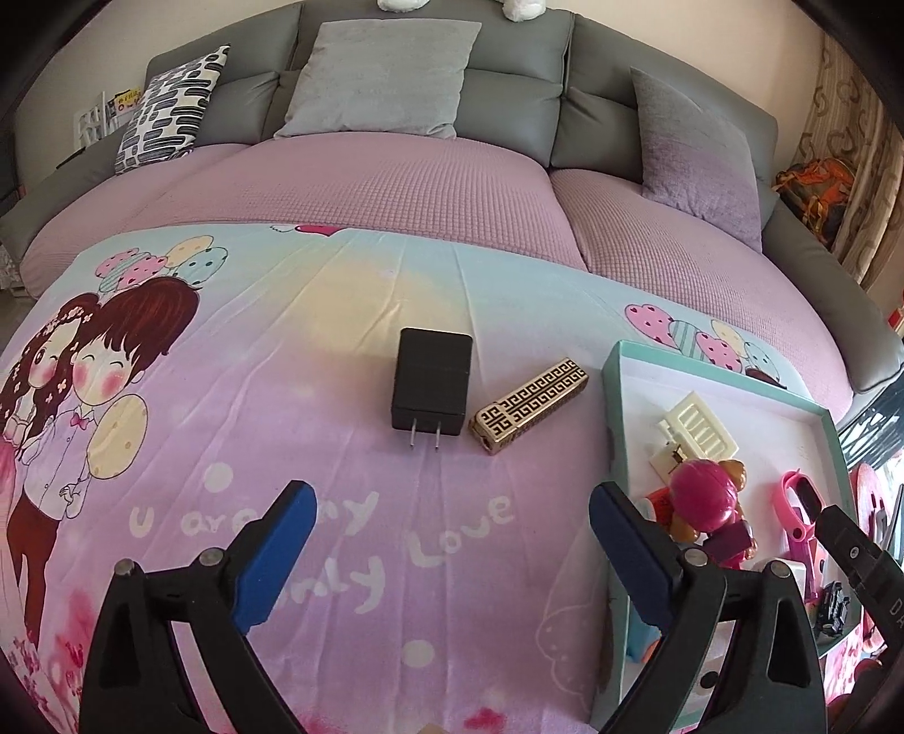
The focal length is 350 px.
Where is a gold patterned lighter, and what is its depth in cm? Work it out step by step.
Position in the image: (531, 404)
Edge pixels: (518, 388), (542, 420)
Apparent size = √((542 − 518)² + (420 − 388)²) = 40 px
True size ≈ 2.2 cm
Depth = focal length × true size / apparent size = 350 × 2.2 / 40 = 19.3 cm
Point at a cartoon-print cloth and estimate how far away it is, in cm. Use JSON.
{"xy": [283, 396], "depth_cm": 18.7}
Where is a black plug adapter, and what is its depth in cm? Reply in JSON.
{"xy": [433, 384], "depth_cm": 17.7}
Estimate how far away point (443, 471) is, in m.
0.174
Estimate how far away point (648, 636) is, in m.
0.111
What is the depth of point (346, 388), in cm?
19.6
